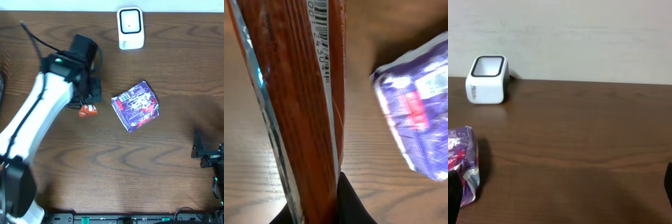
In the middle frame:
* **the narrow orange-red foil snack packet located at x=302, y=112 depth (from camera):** 6.4 centimeters
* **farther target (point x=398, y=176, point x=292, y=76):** point x=398, y=176
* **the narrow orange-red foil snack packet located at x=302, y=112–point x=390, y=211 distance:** 27.0 centimeters
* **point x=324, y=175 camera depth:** 6.7 centimeters
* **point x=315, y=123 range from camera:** 6.7 centimeters
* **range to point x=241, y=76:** 19.7 centimeters
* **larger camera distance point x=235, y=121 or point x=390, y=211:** point x=390, y=211
